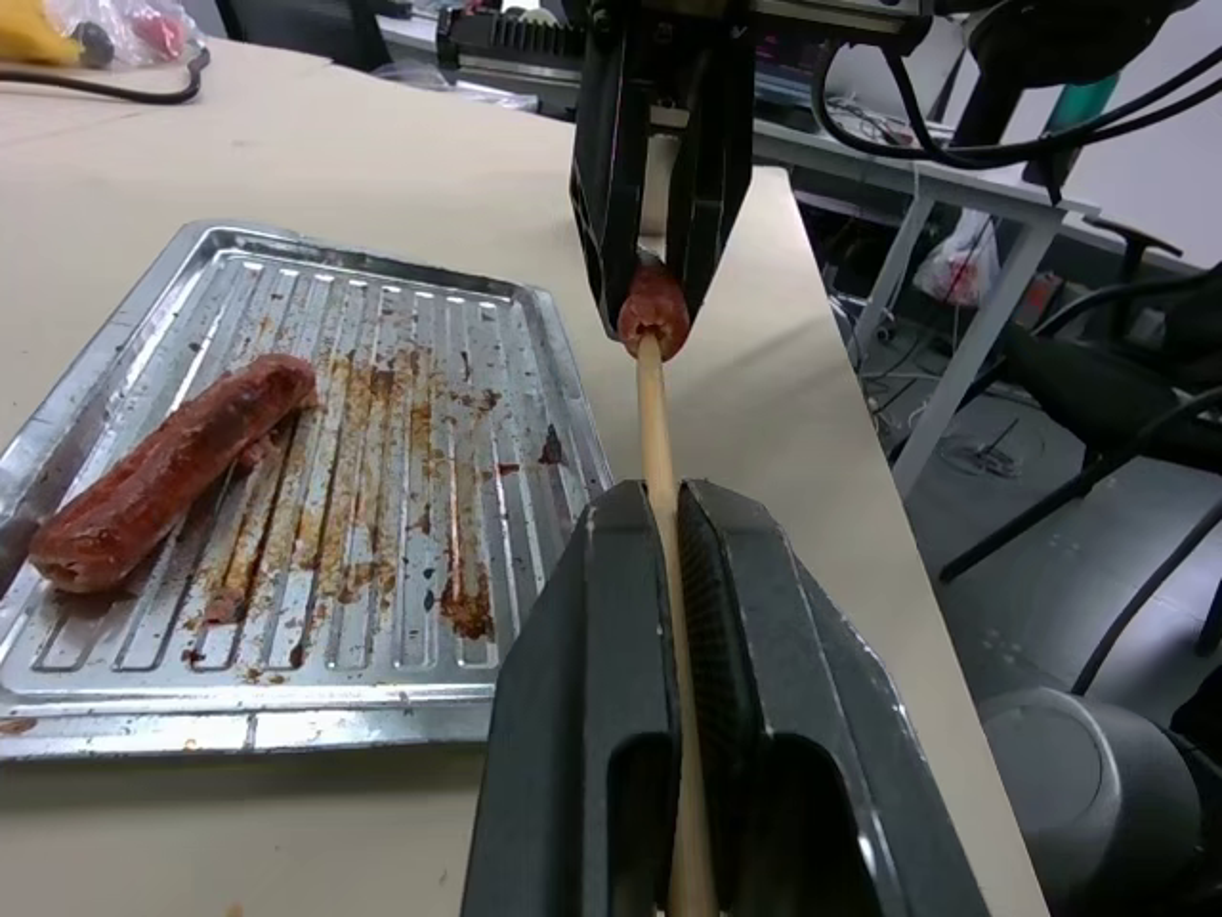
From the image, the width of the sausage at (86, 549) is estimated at 0.7 in.
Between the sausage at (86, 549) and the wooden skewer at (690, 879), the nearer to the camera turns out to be the wooden skewer.
